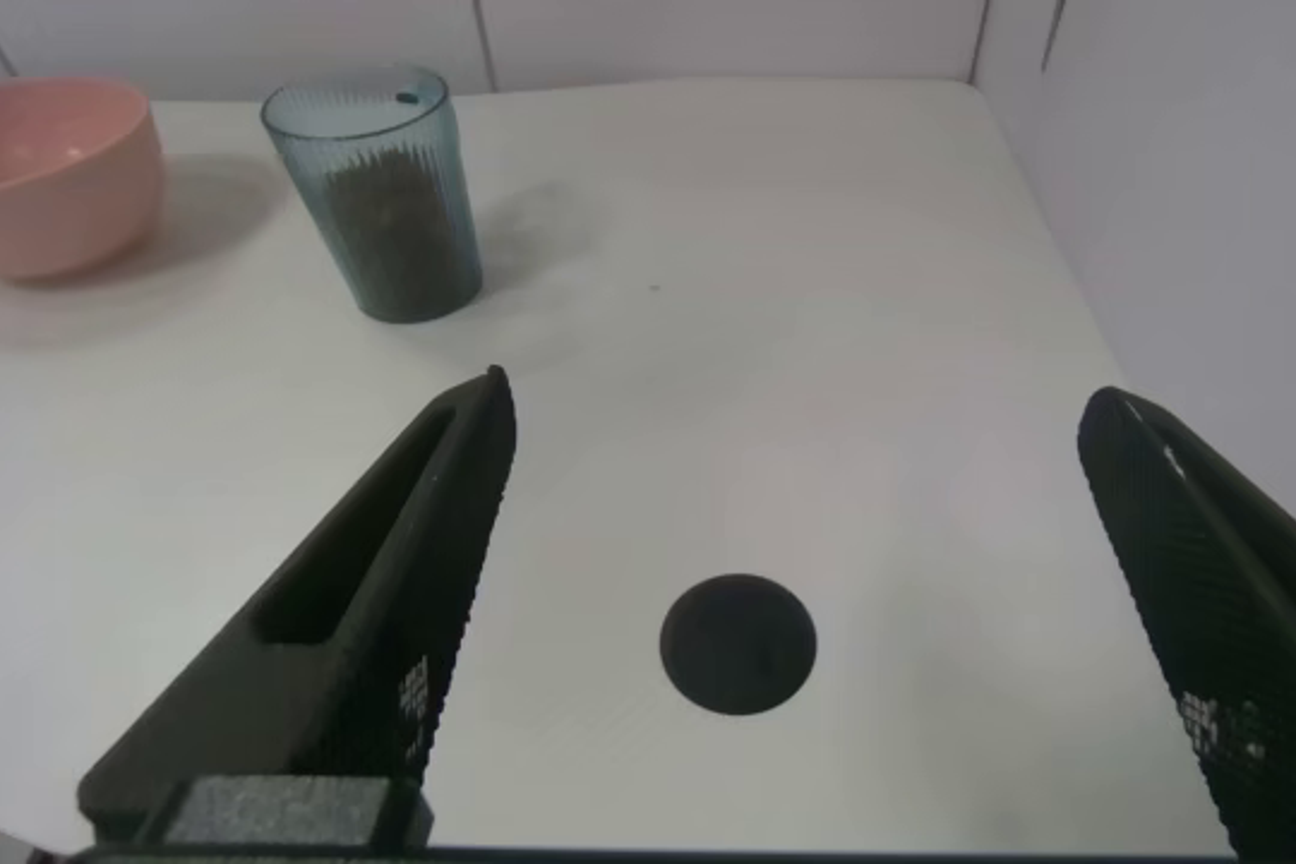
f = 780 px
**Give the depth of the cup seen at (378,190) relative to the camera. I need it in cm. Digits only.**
36.1

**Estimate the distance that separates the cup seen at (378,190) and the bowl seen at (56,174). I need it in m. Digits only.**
0.181

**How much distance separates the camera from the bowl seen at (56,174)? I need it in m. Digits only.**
0.391

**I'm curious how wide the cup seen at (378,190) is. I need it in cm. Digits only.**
7.4

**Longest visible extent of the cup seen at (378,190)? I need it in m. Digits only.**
0.129

